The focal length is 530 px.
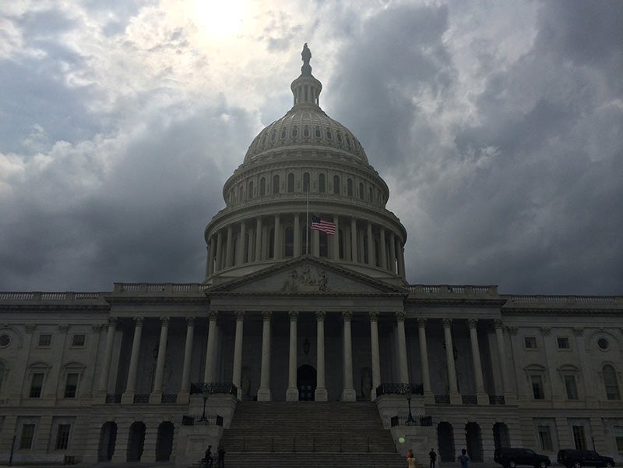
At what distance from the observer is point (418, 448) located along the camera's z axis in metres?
34.4

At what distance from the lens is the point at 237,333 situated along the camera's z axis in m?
48.3

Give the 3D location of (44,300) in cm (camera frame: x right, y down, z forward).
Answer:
(-2712, 677, 5434)

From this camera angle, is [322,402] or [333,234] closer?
[322,402]

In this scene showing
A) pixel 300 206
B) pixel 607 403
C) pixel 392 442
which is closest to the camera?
pixel 392 442

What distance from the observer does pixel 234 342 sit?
53969mm

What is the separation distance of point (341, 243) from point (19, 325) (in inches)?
1429

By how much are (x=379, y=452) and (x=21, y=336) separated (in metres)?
38.1

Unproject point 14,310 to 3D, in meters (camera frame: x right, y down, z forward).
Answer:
(-29.75, 7.60, 53.53)

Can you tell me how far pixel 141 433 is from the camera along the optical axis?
156ft

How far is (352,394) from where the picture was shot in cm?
4528

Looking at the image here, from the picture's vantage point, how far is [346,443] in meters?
35.8

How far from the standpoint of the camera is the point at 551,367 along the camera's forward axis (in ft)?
172

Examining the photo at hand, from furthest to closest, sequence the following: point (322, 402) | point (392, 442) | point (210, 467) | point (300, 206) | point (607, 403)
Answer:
point (300, 206) > point (607, 403) > point (322, 402) > point (392, 442) > point (210, 467)

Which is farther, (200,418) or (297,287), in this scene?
(297,287)

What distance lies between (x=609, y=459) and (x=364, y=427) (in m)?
17.5

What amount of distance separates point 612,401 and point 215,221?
48999 mm

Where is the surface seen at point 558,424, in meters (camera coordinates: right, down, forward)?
(23.21, 17.88, 50.19)

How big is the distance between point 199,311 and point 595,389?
39049 mm

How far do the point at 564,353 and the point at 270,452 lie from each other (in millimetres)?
33933

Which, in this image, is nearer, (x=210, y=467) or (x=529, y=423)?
(x=210, y=467)

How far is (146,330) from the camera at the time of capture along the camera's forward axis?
2144 inches

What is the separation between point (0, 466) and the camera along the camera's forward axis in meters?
42.1
